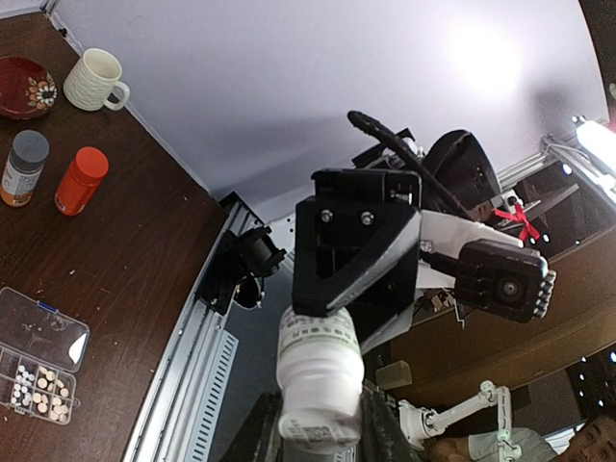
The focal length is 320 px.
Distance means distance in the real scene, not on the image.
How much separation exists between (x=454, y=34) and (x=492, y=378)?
2.732 metres

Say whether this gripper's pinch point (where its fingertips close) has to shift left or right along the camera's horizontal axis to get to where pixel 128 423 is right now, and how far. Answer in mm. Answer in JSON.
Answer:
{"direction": "left", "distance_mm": 254}

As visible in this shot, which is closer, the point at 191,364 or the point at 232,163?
the point at 191,364

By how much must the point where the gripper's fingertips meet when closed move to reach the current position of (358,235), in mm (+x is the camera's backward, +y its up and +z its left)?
(-69, 55, -20)

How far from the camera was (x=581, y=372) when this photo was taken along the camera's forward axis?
3.063 m

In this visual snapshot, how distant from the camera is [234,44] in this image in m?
0.560

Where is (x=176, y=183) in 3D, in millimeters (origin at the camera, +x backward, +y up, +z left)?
(-635, 120, 297)

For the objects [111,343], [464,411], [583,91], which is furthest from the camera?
[464,411]

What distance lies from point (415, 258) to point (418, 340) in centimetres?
306.7

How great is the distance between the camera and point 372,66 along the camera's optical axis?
572 millimetres

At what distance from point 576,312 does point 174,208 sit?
2.893 m

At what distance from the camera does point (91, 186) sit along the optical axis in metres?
0.364

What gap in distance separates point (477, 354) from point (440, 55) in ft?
8.433

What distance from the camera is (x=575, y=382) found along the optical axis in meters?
2.993

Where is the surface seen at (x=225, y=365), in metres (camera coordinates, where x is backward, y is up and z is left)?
(-0.530, -0.221, 0.161)

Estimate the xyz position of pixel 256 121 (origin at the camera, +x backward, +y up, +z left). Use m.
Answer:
(-0.658, 0.255, 0.130)

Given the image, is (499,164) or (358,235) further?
(499,164)

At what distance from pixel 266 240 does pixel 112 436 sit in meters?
0.396

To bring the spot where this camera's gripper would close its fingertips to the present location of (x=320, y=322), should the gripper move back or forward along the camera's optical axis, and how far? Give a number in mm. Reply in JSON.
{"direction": "forward", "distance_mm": 18}

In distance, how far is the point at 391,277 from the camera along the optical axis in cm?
17.6

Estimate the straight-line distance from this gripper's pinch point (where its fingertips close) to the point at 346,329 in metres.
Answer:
0.030

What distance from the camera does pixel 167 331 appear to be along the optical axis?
0.467 metres

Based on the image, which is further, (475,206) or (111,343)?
(111,343)

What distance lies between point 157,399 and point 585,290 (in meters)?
3.040

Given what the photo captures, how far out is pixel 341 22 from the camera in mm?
524

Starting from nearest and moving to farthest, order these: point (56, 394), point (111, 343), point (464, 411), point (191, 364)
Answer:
1. point (56, 394)
2. point (111, 343)
3. point (191, 364)
4. point (464, 411)

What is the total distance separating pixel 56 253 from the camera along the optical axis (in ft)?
1.169
